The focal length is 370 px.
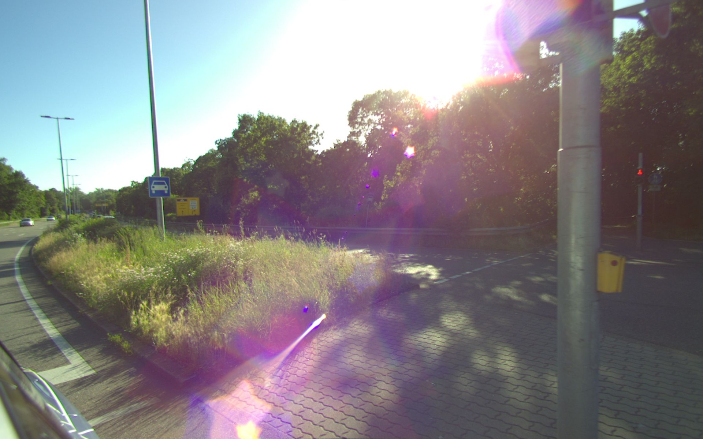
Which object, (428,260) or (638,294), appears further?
(428,260)

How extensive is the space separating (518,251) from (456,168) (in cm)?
566

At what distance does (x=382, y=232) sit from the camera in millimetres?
19241

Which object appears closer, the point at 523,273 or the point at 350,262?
the point at 350,262

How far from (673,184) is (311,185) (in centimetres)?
2164

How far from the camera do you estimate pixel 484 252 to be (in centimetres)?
1417

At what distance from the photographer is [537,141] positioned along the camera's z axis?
16.5m

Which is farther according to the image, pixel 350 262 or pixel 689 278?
pixel 689 278

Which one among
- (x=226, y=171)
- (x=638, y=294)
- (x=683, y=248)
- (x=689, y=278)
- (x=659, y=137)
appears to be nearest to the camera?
(x=638, y=294)

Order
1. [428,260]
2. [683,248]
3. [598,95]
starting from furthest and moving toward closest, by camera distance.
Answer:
[683,248], [428,260], [598,95]

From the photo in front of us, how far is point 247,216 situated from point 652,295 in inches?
1401

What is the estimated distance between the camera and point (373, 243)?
19164 mm

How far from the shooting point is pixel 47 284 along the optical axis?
29.0 ft

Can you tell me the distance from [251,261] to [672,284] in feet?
25.3

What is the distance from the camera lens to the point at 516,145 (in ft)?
61.3

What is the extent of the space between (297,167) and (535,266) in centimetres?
2338

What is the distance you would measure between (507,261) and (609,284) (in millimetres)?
4068

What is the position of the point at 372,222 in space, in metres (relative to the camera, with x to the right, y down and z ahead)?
(1.47, 0.24, 20.16)

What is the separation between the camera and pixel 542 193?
23.5 meters

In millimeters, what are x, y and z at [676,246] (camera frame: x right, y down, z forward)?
(11891, 1004, 13160)

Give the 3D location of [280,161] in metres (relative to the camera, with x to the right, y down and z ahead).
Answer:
(-4.92, -4.15, 27.28)

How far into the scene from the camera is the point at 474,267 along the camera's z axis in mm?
9298

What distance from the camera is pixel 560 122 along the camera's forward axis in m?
1.93
